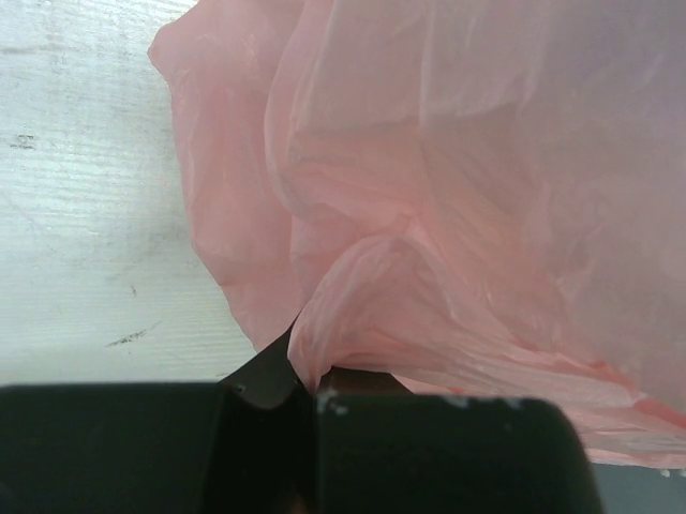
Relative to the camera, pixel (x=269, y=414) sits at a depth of 1.7in.
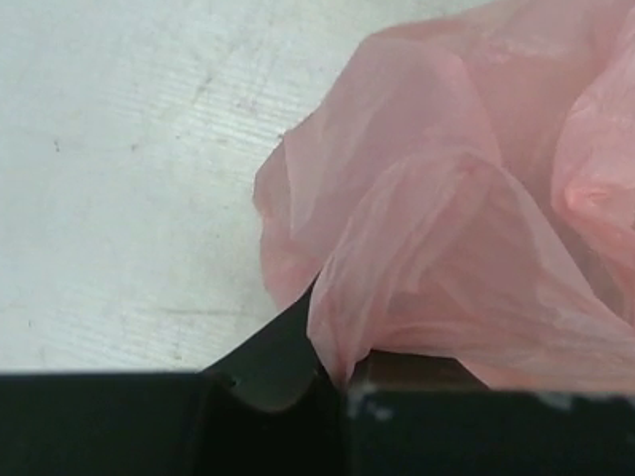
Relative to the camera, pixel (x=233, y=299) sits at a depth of 13.0in.
